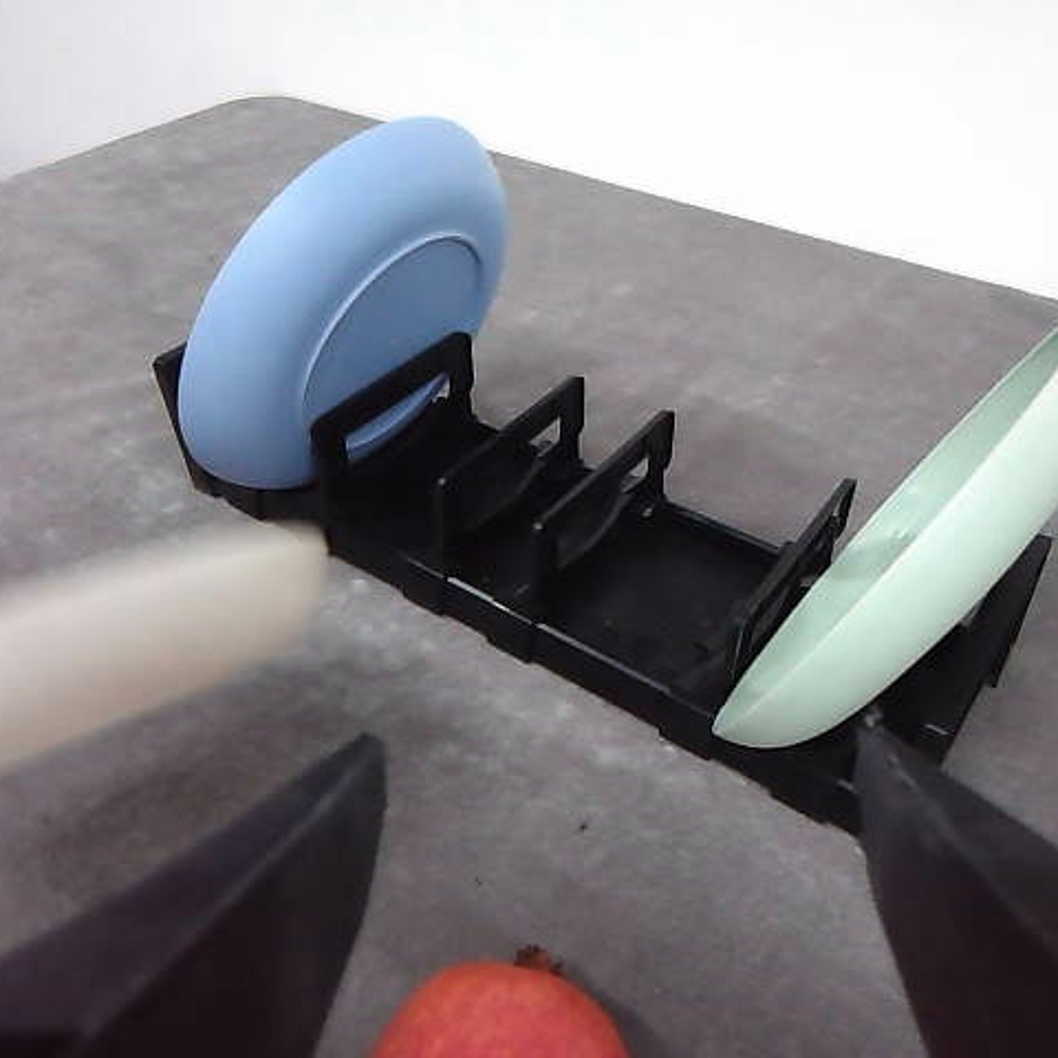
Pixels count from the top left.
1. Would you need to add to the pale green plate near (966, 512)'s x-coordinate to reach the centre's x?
no
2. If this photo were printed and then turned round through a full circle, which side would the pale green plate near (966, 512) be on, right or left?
right
